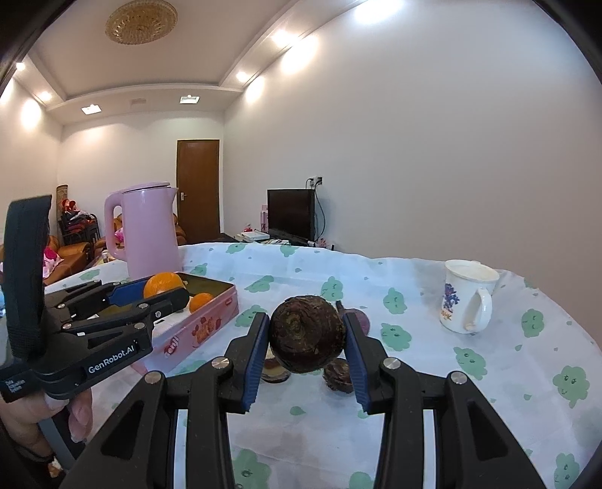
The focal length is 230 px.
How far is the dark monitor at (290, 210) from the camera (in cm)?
216.6
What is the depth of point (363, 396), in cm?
6.9
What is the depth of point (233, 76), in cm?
255.4
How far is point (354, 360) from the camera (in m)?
0.087
